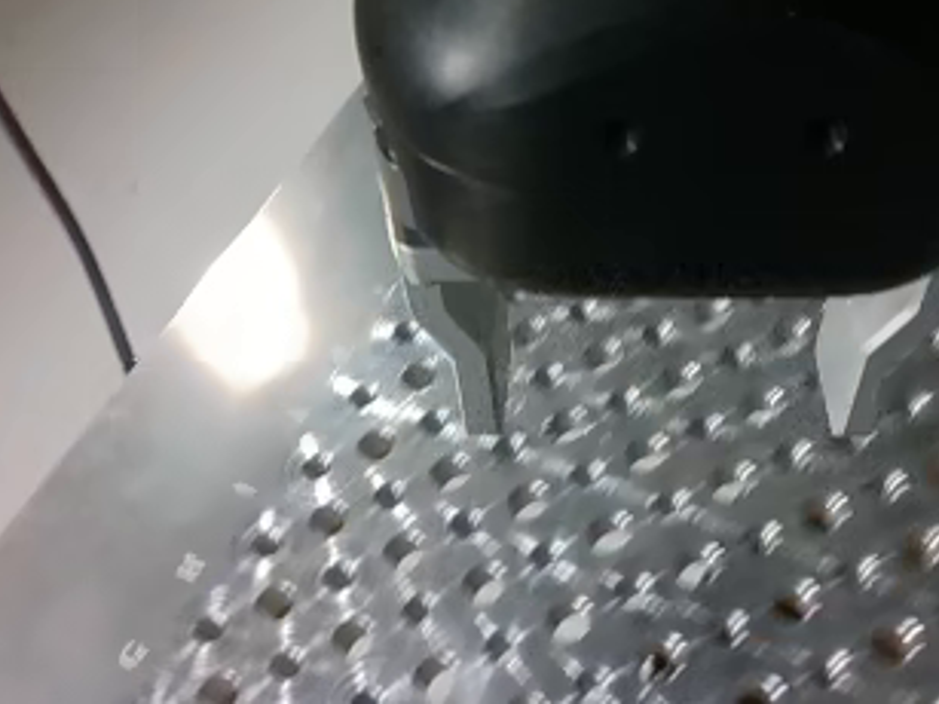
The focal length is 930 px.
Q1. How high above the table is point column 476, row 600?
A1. 0.0 cm

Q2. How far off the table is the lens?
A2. 18.5 cm

